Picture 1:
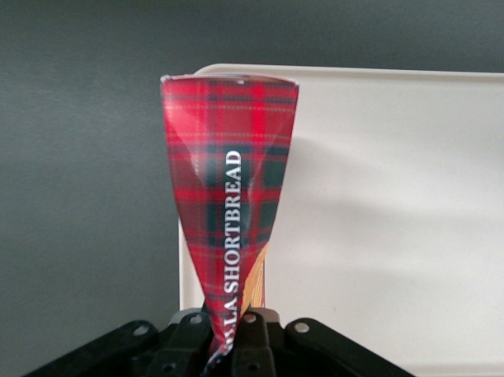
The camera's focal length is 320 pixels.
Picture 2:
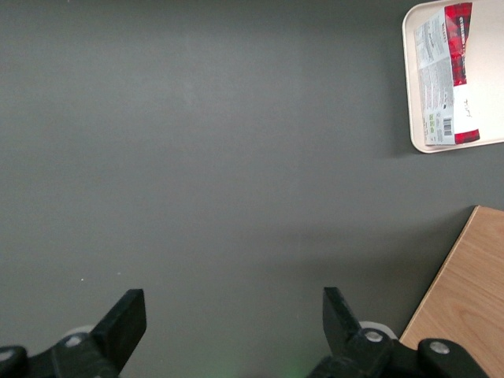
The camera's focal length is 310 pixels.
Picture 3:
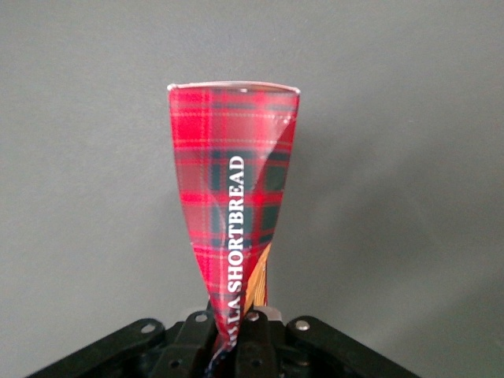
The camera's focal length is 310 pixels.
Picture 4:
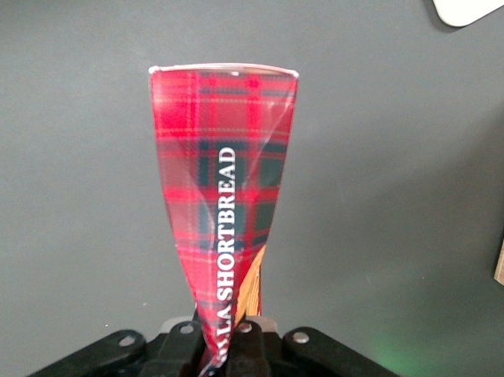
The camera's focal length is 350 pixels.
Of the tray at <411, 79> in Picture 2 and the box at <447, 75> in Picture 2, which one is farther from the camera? tray
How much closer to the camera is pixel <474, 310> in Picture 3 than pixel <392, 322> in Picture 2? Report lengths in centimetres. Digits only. 34.6
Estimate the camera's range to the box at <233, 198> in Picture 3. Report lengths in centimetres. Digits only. 9.3
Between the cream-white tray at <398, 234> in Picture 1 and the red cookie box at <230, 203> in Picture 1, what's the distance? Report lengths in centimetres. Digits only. 22.9
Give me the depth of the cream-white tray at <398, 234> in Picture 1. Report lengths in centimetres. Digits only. 27.9
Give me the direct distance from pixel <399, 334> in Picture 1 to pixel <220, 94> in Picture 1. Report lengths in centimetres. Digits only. 28.8
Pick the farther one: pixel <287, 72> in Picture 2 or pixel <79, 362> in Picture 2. pixel <287, 72> in Picture 2
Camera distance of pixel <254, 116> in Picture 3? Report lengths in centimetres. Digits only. 9.1
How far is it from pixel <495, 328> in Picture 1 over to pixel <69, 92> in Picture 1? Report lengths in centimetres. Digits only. 42.5
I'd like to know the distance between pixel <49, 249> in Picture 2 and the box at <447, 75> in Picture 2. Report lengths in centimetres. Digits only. 82.4
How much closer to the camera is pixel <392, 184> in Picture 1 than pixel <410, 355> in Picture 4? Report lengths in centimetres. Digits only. 36.8
